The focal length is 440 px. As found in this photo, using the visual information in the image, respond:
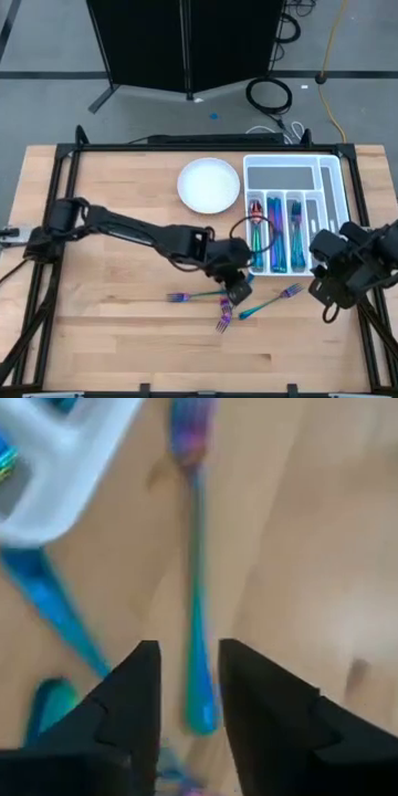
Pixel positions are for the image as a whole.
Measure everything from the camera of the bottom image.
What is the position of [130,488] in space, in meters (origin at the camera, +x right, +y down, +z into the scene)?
(-0.034, -0.054, 0.213)

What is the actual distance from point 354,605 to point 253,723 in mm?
236

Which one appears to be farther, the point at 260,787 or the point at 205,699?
the point at 205,699

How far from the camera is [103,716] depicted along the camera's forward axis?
0.212 ft

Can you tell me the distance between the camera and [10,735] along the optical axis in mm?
172

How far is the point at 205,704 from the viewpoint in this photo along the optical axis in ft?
0.73

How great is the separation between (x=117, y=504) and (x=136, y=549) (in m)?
0.02

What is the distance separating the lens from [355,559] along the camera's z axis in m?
0.30

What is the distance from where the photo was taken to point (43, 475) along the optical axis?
0.18m

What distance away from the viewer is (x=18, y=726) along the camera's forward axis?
17.4 cm

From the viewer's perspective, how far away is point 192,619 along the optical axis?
8.89 inches

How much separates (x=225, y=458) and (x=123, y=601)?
0.10 metres

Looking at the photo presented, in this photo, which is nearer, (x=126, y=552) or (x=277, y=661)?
(x=126, y=552)

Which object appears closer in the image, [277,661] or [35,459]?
[35,459]

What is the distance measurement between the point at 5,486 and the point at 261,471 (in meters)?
0.15

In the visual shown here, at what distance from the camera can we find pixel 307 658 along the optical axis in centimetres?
26.9

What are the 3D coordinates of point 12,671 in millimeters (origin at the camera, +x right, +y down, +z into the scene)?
(-77, 31, 174)

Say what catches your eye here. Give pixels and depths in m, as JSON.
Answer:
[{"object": "fork handle", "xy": [195, 608], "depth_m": 0.227}]
